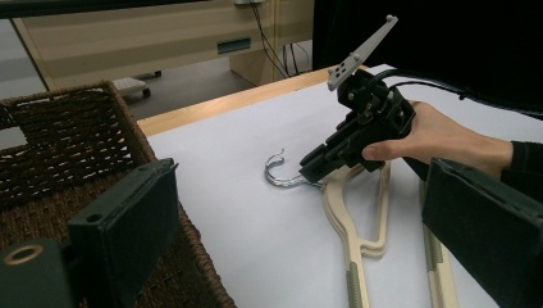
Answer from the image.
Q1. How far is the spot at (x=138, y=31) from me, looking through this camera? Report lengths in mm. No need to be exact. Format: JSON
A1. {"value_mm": 1257}

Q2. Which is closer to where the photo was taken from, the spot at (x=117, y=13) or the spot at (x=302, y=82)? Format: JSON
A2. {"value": "spot at (x=302, y=82)"}

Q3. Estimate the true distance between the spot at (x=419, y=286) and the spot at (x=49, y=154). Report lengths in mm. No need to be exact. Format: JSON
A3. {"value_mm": 401}

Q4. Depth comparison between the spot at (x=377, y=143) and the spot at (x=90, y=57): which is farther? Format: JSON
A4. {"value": "spot at (x=90, y=57)"}

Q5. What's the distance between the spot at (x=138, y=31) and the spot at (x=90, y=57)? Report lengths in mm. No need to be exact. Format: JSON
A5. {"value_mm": 237}

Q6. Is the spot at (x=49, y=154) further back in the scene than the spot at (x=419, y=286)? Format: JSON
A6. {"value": true}

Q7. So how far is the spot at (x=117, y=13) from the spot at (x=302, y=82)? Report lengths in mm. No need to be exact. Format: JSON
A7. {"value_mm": 998}

